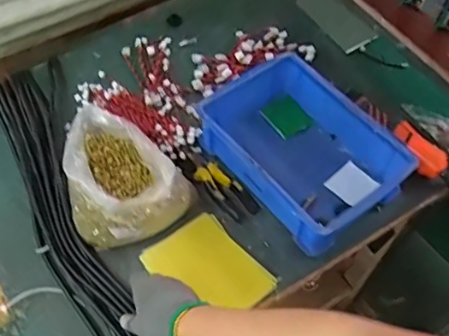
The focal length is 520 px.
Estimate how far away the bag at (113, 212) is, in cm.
74.6
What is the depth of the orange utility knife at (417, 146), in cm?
86.4
